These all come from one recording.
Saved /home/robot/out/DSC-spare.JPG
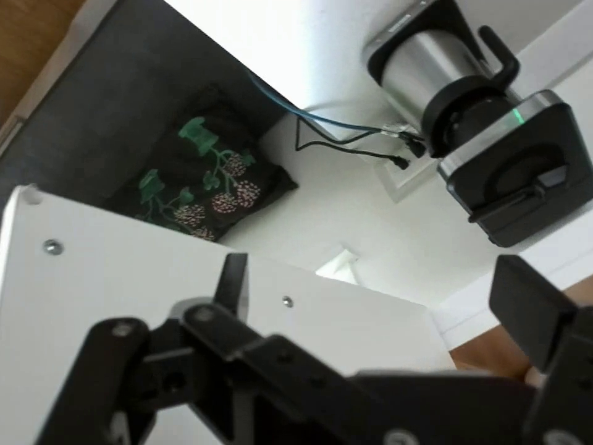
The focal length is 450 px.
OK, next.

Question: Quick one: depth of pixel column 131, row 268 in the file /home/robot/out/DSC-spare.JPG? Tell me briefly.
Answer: It's roughly 25.4cm from the lens.

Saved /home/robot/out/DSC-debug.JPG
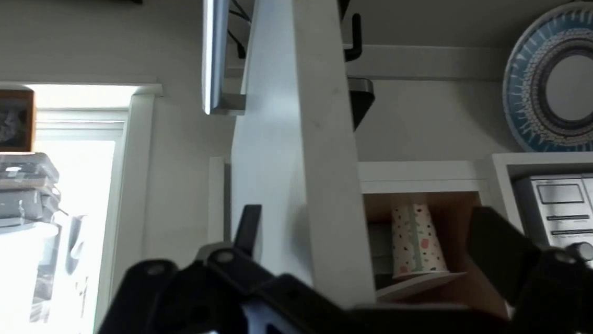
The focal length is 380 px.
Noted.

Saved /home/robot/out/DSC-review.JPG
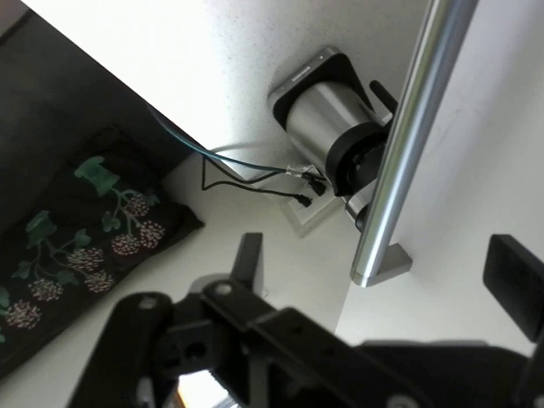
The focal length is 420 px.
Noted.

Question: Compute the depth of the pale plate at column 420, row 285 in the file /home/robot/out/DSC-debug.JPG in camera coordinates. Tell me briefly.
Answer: Its depth is about 61.4cm.

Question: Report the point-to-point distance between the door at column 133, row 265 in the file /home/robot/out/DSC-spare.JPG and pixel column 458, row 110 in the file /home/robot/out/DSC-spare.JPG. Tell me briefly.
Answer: The distance is about 55.5cm.

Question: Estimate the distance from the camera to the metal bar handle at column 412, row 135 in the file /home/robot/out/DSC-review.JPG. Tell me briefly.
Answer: That's 17.2cm.

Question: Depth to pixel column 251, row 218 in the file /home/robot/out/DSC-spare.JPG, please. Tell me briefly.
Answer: Approximately 128.1cm.

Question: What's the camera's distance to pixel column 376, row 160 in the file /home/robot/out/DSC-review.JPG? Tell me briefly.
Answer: Approximately 62.4cm.

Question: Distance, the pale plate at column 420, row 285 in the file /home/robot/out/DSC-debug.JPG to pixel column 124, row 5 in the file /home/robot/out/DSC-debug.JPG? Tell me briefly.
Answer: 100.6cm or so.

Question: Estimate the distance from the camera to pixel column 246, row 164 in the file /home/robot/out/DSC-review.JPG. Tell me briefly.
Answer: Pixel column 246, row 164 in the file /home/robot/out/DSC-review.JPG sits about 83.5cm away.

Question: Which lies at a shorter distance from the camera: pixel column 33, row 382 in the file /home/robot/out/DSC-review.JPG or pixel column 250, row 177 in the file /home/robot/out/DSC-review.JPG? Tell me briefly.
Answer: Pixel column 250, row 177 in the file /home/robot/out/DSC-review.JPG.

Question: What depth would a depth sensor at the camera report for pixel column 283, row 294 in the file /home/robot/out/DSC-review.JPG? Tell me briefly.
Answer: Roughly 90.0cm.

